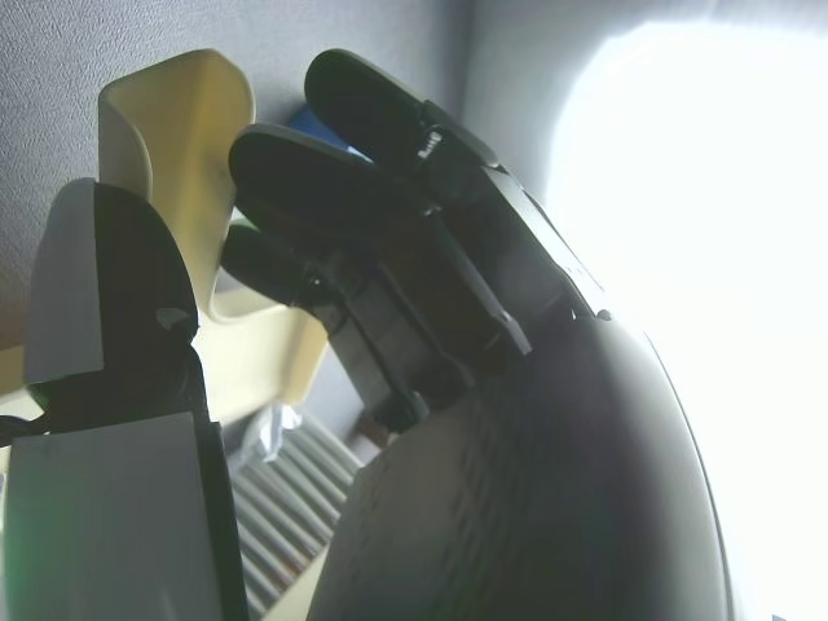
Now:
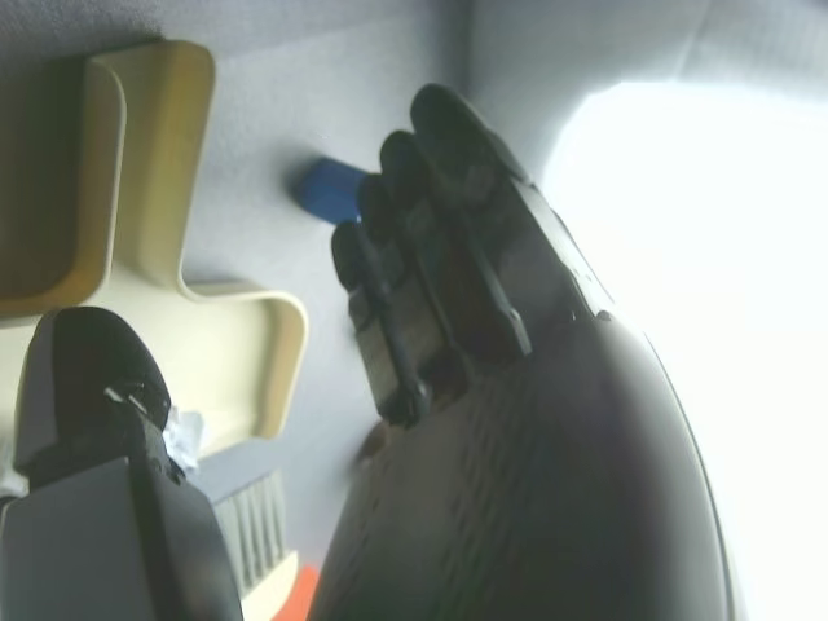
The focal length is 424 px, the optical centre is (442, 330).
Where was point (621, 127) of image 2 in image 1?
[642, 76]
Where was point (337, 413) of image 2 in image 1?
[329, 385]
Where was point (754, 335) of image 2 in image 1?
[773, 310]
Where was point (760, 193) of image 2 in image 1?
[791, 151]
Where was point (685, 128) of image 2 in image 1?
[712, 77]
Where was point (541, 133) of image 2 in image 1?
[553, 85]
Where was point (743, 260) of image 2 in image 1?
[767, 227]
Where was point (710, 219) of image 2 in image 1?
[735, 181]
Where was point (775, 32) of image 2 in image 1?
out of view
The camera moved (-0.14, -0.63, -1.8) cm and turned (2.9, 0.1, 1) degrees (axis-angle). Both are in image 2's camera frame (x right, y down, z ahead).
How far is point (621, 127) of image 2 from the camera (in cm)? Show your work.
Match in image 1: (642, 76)
Lens distortion: small
Without the rotation = (642, 76) rotated by (-2.9, -0.1, -1) degrees = (631, 101)
Shift in y = 101 − 127 = -26 px
Pixels from centre = 101 − 330 = -229 px
Depth = (focal length × move down − pixels from centre × move ahead) / shift = (424 × (-0.63) − (-229) × (-1.8)) / (-26) = (-267.12 − 412.2) / (-26) = -679.32 / (-26) = 26.1 cm
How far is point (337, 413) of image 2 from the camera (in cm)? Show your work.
Match in image 1: (329, 385)
Lens distortion: small
Without the rotation = (329, 385) rotated by (-2.9, -0.1, -1) degrees = (328, 409)
Shift in x = 328 − 337 = -9 px, too small to triangulate
Estimated depth ≈ 33.0 cm
